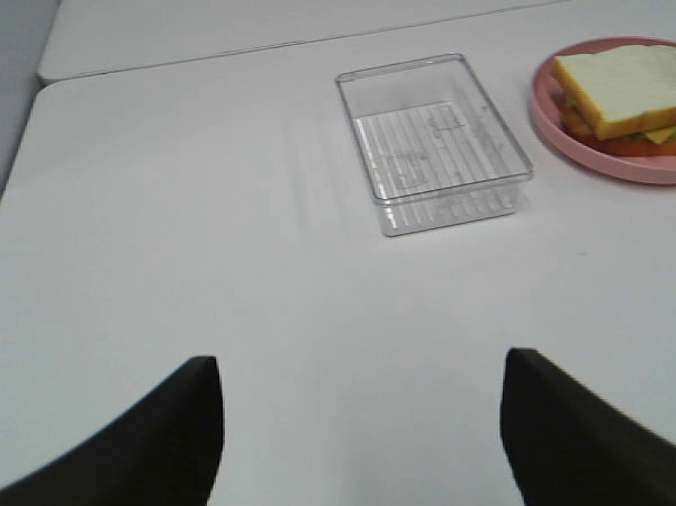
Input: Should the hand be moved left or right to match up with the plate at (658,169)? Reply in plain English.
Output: Right, I think.
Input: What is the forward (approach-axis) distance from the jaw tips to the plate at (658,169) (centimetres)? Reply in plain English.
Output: I'd say 36.0 cm.
